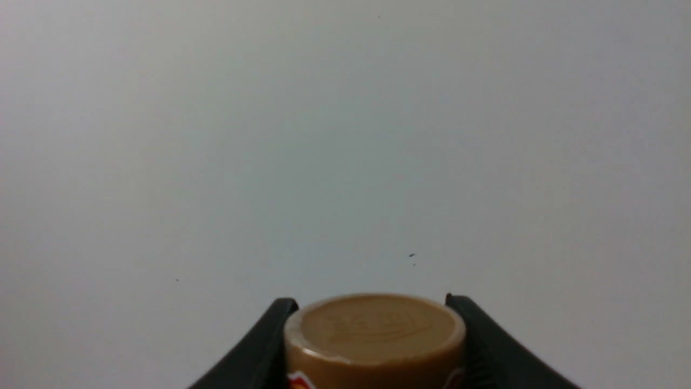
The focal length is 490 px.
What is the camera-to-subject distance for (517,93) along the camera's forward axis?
355 millimetres

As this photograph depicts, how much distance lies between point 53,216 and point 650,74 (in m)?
0.602

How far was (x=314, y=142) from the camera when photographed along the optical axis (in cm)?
42.4

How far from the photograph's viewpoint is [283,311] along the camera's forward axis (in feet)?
0.349

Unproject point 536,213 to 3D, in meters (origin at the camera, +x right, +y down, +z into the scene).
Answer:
(0.135, 0.008, 0.366)

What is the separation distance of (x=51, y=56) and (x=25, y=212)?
0.194m

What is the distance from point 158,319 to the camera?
0.535m

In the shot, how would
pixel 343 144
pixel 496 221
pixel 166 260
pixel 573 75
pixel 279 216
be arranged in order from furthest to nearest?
pixel 166 260 → pixel 279 216 → pixel 343 144 → pixel 496 221 → pixel 573 75

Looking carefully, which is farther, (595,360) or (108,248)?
(108,248)

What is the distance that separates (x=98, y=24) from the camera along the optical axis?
18.86 inches

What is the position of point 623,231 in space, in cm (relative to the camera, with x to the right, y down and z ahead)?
(18.7, 2.0, 34.5)

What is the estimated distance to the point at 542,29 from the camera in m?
0.342

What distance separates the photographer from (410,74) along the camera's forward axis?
382mm

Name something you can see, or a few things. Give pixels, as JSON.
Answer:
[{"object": "round gold cap", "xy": [376, 335]}]

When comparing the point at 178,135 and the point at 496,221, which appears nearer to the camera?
the point at 496,221

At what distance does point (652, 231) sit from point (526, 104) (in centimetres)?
12.2

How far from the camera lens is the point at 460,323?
9.9 cm

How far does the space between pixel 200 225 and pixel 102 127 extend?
0.146 m
